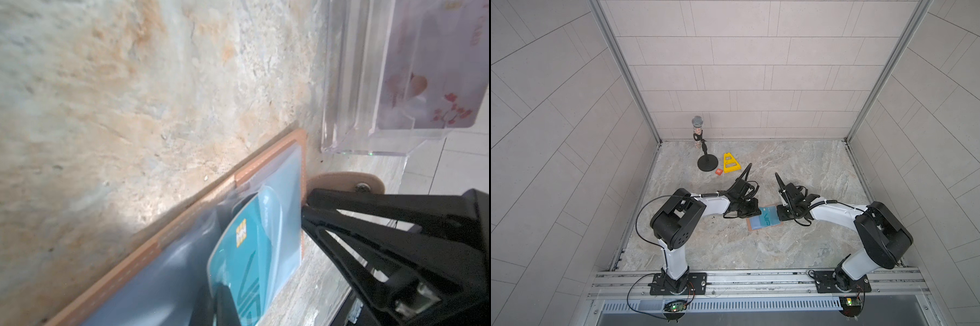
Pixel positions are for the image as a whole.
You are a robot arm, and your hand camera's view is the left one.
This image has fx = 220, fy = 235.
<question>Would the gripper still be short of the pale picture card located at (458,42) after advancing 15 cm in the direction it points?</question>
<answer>No</answer>
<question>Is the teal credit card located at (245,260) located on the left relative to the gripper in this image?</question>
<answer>No</answer>
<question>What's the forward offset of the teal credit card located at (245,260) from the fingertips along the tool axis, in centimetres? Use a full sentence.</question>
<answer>To be level with the teal credit card located at (245,260), the gripper must still advance 2.0 cm.</answer>
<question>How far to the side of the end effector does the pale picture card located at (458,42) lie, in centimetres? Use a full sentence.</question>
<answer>To line the gripper up with the pale picture card located at (458,42), it needs to move 14.6 cm right.</answer>
